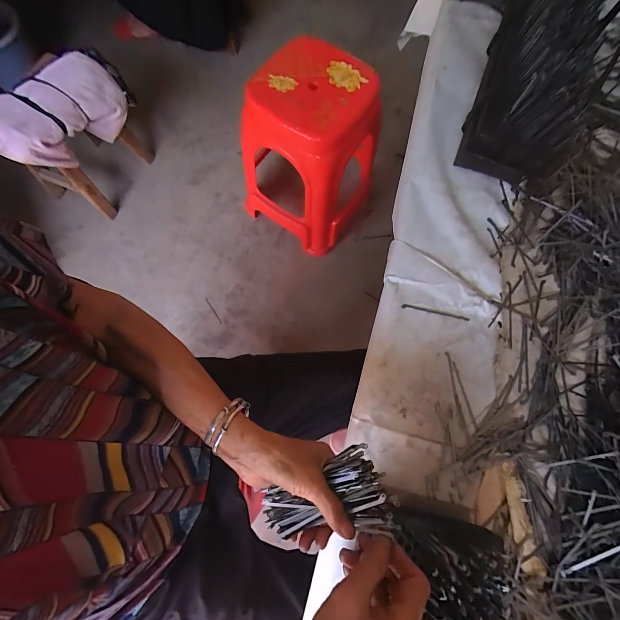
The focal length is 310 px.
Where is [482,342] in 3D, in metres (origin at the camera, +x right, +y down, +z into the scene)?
(0.268, 0.050, 0.483)

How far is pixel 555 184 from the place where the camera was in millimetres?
542

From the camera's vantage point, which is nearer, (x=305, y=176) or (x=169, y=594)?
(x=169, y=594)

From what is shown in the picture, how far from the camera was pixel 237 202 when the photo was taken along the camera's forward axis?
4.244 ft

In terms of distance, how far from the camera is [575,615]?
37.4 centimetres

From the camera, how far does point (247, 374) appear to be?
0.541m

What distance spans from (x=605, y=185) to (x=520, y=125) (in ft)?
0.582

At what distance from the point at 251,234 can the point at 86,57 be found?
2.378 ft

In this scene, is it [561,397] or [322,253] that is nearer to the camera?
[561,397]

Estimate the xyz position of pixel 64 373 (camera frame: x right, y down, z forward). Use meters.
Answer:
(-0.201, 0.052, 0.254)

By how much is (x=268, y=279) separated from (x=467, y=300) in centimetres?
77.1

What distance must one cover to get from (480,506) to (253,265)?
97.0 centimetres

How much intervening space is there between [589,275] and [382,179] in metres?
0.833

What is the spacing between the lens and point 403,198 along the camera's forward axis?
0.554 metres

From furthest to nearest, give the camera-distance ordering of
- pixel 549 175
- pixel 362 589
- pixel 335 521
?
pixel 549 175, pixel 335 521, pixel 362 589

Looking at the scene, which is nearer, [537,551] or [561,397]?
[537,551]

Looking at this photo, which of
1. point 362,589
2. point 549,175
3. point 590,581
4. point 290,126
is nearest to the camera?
point 362,589

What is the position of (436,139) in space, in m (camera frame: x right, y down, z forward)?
(0.229, -0.309, 0.563)

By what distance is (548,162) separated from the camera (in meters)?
0.517

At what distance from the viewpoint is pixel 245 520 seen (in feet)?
1.593

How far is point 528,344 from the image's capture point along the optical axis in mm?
483

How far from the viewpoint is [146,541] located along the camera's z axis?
344 mm

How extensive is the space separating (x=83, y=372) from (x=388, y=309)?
394 millimetres
